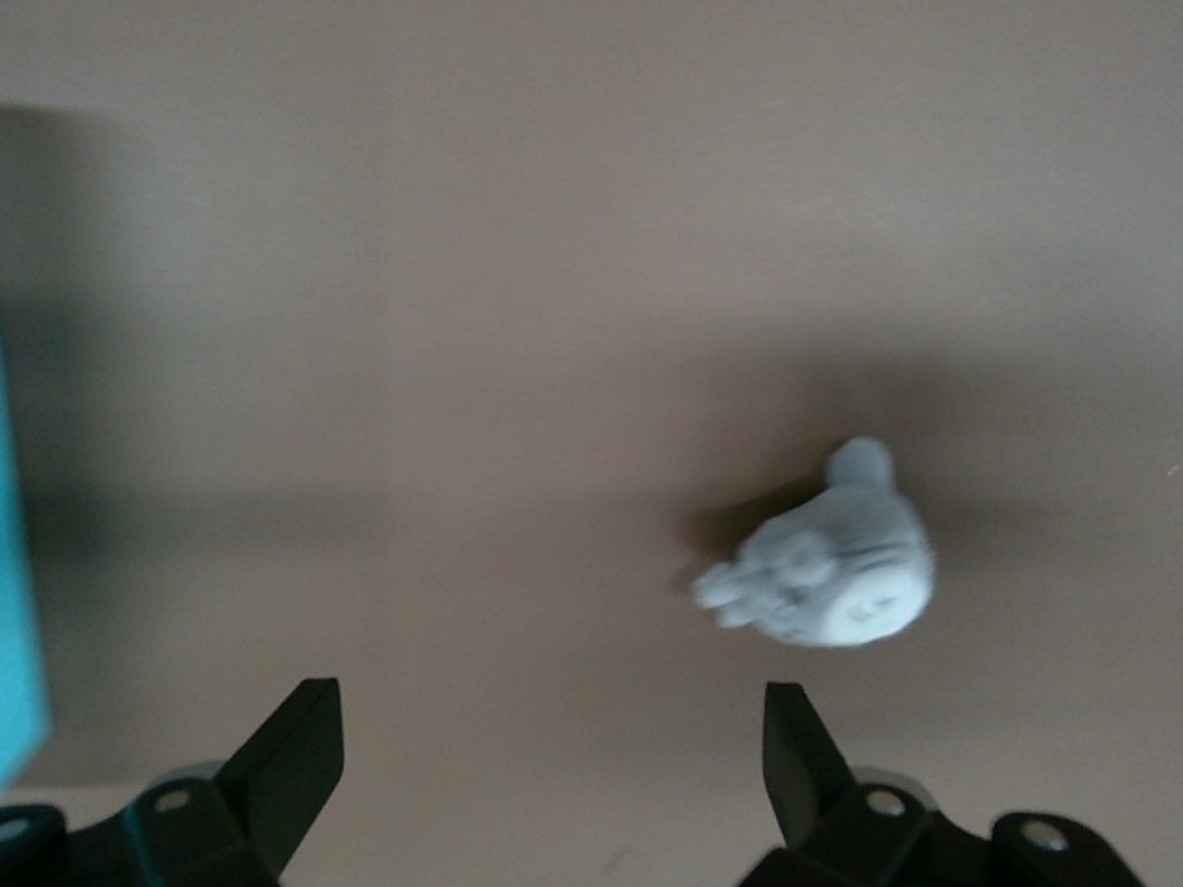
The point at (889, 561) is 6.8 centimetres above the table.
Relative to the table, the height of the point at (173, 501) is 0.0 centimetres.
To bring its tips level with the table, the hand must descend 21.0 centimetres.
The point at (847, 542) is 5.7 centimetres above the table.
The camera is 35.5 centimetres above the table.
